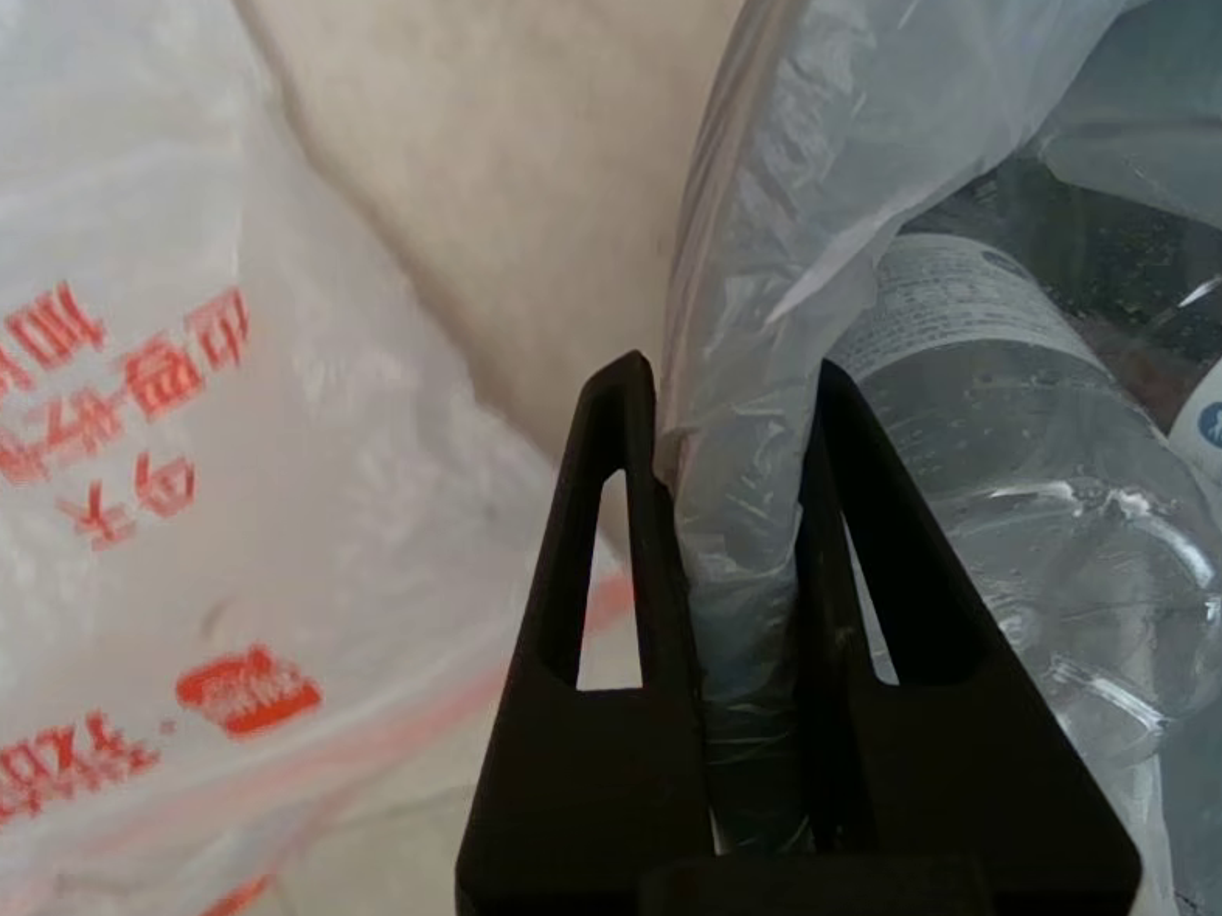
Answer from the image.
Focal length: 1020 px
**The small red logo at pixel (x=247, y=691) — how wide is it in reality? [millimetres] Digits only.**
36

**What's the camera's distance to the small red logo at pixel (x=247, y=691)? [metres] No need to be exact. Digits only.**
0.34

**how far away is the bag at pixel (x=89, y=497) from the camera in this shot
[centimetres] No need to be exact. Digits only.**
34

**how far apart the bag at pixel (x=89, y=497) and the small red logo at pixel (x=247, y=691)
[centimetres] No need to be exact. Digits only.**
8

